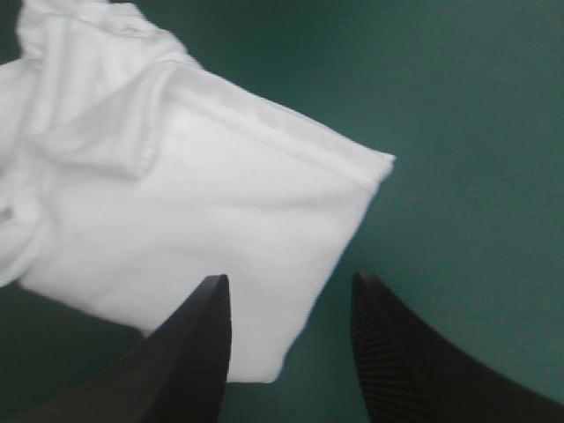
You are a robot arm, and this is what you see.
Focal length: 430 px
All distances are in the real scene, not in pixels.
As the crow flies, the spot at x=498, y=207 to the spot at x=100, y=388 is 21.9 centimeters.
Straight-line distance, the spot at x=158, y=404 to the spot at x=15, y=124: 25.0 centimeters.
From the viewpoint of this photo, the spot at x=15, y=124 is 25.9 centimeters away.
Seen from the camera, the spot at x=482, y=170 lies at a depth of 23.6 centimeters.
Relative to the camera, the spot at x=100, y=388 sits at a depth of 7.0 centimeters.
